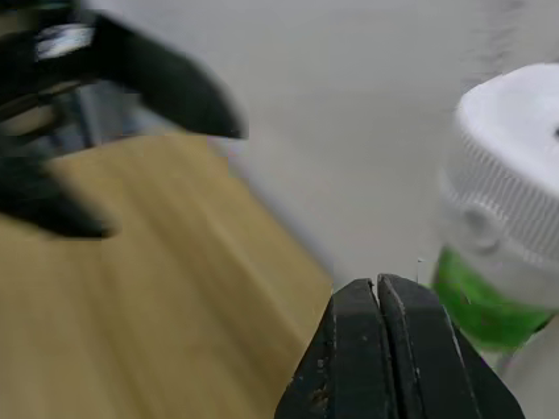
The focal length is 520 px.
Query: Depth reading at the surface at x=32, y=182?
Result: 14.0 centimetres
Query: camera to the surface at x=488, y=264 longer than camera to the surface at x=46, y=320?
Result: No
Query: What's the length of the vector from the surface at x=32, y=182 to the surface at x=53, y=291?
Result: 31.8 centimetres
Query: Estimate, in the real 3D scene, the distance from the surface at x=71, y=270 to the surface at x=46, y=320.
Result: 5.4 centimetres
Query: Can you tell how far the surface at x=227, y=281 is from the camera?
Result: 43.6 centimetres
Query: Please tell me the depth of the surface at x=71, y=270 as seen from the camera.
Result: 44.6 centimetres
Query: Let me know the depth of the surface at x=473, y=360.
Result: 6.8 centimetres
